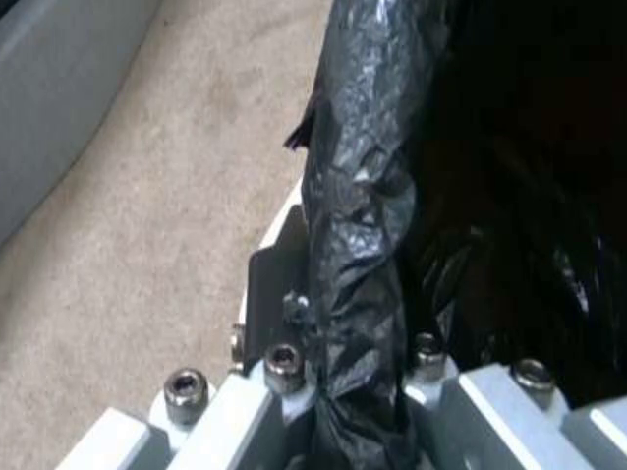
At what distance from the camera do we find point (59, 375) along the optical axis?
1.644 feet

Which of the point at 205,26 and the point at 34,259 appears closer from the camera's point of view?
the point at 34,259

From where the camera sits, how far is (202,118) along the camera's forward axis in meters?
0.691

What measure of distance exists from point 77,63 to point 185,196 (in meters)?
0.231

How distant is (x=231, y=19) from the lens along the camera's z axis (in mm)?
816

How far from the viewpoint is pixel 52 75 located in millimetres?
612

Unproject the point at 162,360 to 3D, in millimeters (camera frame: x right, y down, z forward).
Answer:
(-163, 102, 494)

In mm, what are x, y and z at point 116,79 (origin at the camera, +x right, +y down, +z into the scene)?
(-324, -193, 745)

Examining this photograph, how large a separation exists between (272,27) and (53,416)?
1.804 feet

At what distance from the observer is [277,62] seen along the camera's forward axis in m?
0.730

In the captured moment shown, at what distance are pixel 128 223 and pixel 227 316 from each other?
196 mm

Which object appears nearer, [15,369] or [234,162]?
[15,369]

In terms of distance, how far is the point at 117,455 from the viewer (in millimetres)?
79

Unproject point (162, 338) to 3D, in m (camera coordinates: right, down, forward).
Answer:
(-0.168, 0.087, 0.508)

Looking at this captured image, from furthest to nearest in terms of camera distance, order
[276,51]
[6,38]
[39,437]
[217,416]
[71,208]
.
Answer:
1. [276,51]
2. [71,208]
3. [6,38]
4. [39,437]
5. [217,416]

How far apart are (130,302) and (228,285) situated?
12.2cm

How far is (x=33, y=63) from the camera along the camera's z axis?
0.583 m

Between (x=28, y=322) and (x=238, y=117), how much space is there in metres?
0.349

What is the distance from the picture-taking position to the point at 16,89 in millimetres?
568

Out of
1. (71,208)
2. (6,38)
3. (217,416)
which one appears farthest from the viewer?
(71,208)

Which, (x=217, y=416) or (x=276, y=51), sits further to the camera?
(x=276, y=51)

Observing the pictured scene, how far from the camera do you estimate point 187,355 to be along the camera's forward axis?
1.618 ft

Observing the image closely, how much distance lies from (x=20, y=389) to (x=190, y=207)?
0.846 feet
